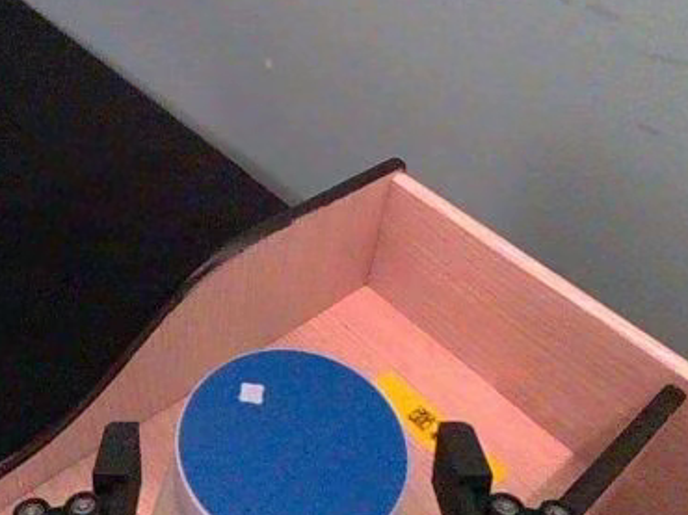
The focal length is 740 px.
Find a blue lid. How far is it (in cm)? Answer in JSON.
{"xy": [291, 450], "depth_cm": 14.8}
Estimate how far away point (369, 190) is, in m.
0.245
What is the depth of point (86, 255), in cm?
41.0
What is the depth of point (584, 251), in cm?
31.5
